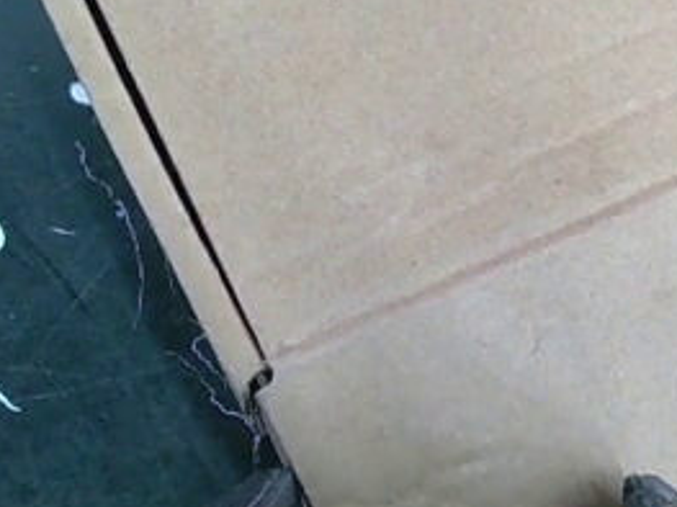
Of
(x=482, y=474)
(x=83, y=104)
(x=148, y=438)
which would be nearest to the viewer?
(x=482, y=474)

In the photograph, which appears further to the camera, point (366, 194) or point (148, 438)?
point (148, 438)

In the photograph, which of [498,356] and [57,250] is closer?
[498,356]

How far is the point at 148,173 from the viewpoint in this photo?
0.500ft

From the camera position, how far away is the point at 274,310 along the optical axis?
5.79 inches

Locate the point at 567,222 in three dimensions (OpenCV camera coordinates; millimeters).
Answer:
(35, -5, 152)

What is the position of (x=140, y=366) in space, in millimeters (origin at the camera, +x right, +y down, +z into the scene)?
(-37, 22, 196)

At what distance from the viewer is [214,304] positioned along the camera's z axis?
0.15 m

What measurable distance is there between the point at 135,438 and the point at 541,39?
10.3 cm

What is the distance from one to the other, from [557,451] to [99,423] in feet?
0.29

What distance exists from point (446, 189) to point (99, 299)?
0.08 m

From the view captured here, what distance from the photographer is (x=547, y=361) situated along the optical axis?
14.8 cm

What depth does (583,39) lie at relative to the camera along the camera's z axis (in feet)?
0.53

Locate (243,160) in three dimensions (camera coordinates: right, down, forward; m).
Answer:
(-0.013, -0.013, 0.153)

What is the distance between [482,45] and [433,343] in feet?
0.16

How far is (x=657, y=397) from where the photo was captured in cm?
14.9

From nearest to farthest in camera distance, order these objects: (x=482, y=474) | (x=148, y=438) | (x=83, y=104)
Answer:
(x=482, y=474)
(x=148, y=438)
(x=83, y=104)

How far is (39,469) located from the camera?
189 mm

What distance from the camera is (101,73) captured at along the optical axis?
15.7 centimetres

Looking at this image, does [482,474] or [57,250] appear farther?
[57,250]

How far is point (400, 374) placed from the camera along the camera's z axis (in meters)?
0.15

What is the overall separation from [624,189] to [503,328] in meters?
0.03

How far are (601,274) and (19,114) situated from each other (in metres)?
0.12
